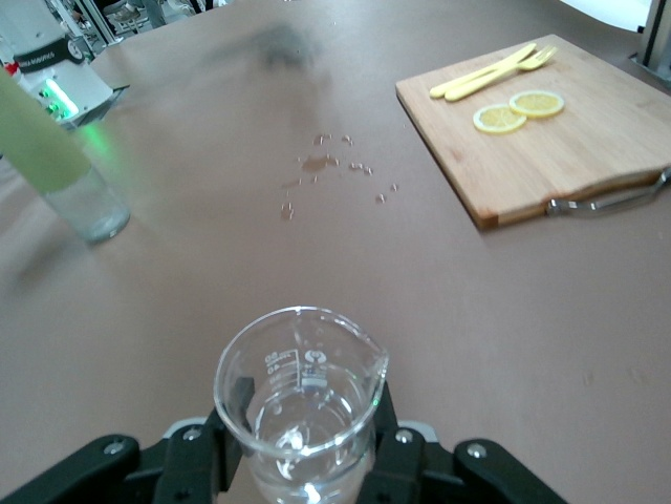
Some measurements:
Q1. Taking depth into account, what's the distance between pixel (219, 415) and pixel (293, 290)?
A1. 26.0 cm

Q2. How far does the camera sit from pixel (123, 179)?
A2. 65.3 cm

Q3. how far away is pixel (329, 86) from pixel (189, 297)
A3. 45.3 cm

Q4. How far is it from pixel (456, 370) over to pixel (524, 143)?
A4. 26.2 cm

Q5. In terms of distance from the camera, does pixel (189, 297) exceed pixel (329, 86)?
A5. No

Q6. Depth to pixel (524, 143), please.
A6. 42.1 cm

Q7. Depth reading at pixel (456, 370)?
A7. 29.0 cm

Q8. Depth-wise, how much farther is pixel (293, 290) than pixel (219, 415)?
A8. 25.9 cm

